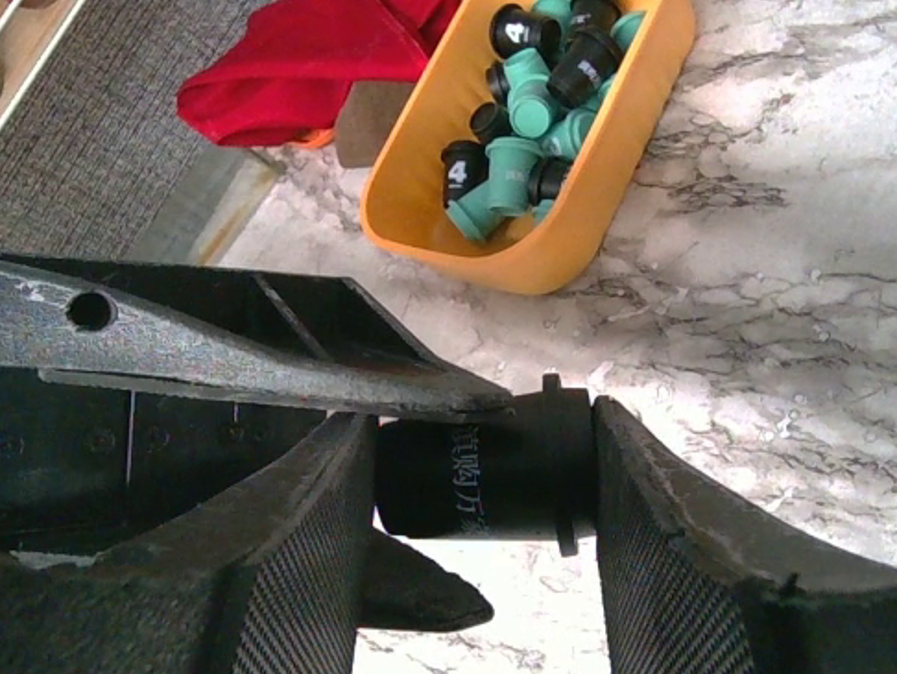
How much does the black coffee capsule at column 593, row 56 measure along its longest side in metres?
~0.046 metres
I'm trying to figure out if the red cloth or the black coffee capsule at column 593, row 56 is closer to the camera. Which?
The black coffee capsule
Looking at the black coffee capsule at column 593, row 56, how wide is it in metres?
~0.028 metres
